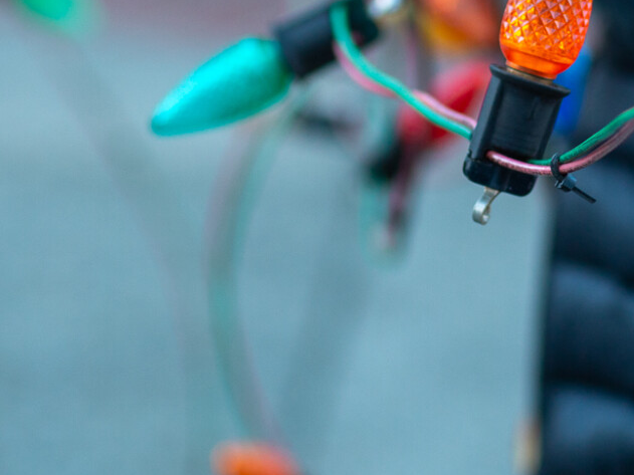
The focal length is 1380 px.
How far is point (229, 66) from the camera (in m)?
0.466
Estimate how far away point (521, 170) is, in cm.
42.0
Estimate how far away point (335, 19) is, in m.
0.500
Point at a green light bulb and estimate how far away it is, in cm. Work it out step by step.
Position in the image: (225, 89)
Edge pixels: (153, 128), (281, 58)
Apparent span = √((281 - 153)² + (128 - 58)²) = 146 px
True span ≈ 5.0 cm
Depth = focal length × true span / apparent span = 1380 × 5.0 / 146 = 47.3 cm
